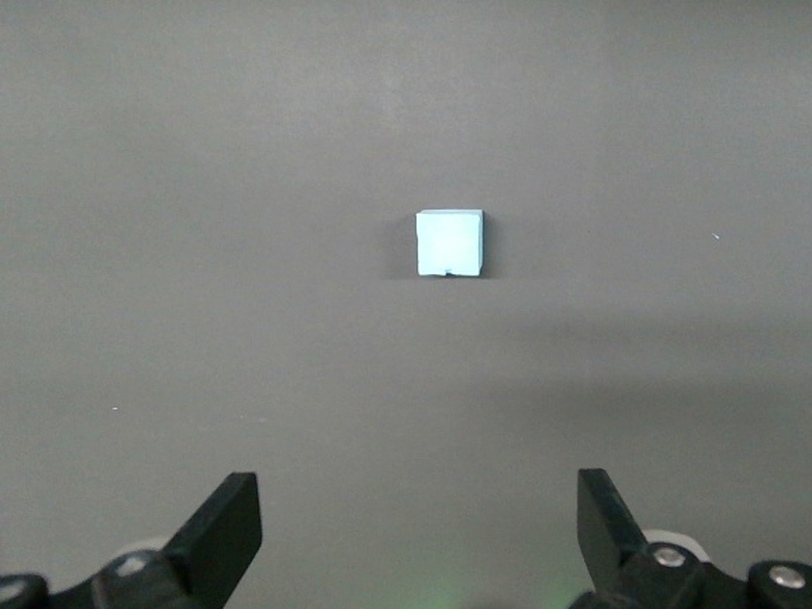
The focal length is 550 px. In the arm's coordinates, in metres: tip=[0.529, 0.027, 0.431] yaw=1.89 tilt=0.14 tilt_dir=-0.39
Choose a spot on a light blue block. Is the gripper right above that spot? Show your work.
Light blue block: at (448, 234)
Where the gripper would land: (482, 278)
Offset right in the image ~ -0.030 m
Offset up in the image ~ 0.054 m
Image right, in the arm's axes = (cos(yaw), sin(yaw)) = (cos(1.89), sin(1.89)) = (-0.314, 0.949)
Image up, in the arm's axes = (-sin(yaw), cos(yaw)) = (-0.949, -0.314)
Move = offset right * image right + offset up * image up = -0.030 * (-0.314, 0.949) + 0.054 * (-0.949, -0.314) = (-0.042, -0.045) m
Target = tip + move = (0.529, 0.027) + (-0.042, -0.045) = (0.487, -0.018) m
Length of the move = sqrt((-0.042)**2 + (-0.045)**2) = 0.062 m
Lined up (within 0.02 m)? 0.062 >= 0.02, so no
